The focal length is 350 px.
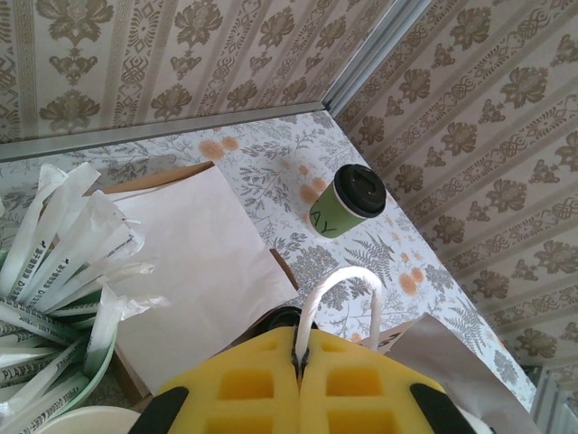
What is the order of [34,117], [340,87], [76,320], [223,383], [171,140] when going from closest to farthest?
[223,383], [76,320], [34,117], [171,140], [340,87]

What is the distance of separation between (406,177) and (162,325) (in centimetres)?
62.2

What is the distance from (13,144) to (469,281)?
832 mm

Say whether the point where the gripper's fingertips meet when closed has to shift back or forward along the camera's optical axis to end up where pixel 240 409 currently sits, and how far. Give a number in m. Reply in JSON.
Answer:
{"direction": "back", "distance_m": 0.035}

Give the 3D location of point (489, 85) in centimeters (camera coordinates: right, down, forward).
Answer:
(35.6, -23.7, 62.7)

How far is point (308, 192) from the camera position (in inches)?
24.54

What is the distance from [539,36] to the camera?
0.561 meters

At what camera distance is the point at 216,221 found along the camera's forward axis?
43.4 cm

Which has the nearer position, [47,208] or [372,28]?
[47,208]

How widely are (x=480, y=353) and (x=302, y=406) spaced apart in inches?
27.64

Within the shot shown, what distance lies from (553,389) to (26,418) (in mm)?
857

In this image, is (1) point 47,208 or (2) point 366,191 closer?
(1) point 47,208

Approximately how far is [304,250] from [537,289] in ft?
1.577

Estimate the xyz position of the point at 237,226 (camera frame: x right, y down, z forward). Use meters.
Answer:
(-0.069, 0.011, 0.442)

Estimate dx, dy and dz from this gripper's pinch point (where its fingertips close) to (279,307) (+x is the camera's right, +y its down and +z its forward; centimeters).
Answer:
(-1.7, 7.5, 33.2)

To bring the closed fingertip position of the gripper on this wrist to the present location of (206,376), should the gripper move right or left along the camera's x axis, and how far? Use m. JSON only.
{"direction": "left", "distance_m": 0.018}

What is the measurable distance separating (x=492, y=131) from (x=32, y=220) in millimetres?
704

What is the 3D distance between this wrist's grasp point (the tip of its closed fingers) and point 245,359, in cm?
2.3

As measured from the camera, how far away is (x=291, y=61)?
2.074 feet

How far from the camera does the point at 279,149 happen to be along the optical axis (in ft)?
2.111

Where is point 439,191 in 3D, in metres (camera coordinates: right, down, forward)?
(0.314, -0.056, 0.749)

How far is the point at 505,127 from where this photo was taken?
2.064 feet

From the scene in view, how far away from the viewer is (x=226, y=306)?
0.380m

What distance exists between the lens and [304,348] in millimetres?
78

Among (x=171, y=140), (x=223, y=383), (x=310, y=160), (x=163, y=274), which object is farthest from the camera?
(x=310, y=160)

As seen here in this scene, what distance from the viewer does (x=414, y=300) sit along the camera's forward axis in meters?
0.617

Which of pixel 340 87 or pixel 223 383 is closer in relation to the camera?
pixel 223 383
